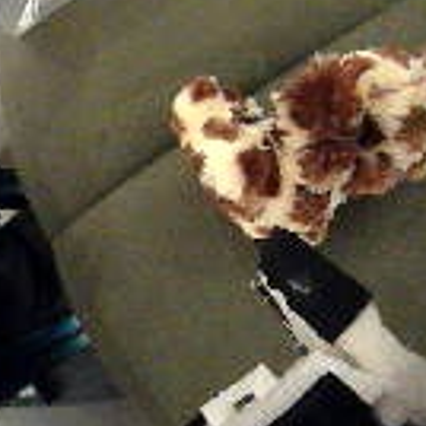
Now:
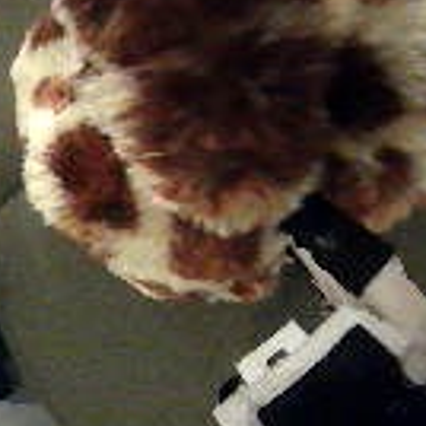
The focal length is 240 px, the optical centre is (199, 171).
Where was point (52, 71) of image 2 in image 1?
[214, 117]
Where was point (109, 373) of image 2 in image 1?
[202, 331]
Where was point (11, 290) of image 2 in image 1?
[99, 283]
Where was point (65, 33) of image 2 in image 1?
[218, 94]
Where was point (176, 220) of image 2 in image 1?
[297, 189]
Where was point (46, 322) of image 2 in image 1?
[140, 302]
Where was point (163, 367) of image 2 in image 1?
[248, 314]
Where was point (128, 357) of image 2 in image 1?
[220, 313]
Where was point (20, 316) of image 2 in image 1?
[110, 304]
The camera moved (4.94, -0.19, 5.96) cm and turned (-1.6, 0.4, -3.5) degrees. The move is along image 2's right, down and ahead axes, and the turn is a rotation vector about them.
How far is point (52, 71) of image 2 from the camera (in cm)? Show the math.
Same point in image 1: (214, 117)
Lens distortion: too large to triangulate
Depth ~ 5.8 cm
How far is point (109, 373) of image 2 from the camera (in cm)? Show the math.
Same point in image 1: (202, 331)
Lens distortion: too large to triangulate
Depth ~ 11.5 cm
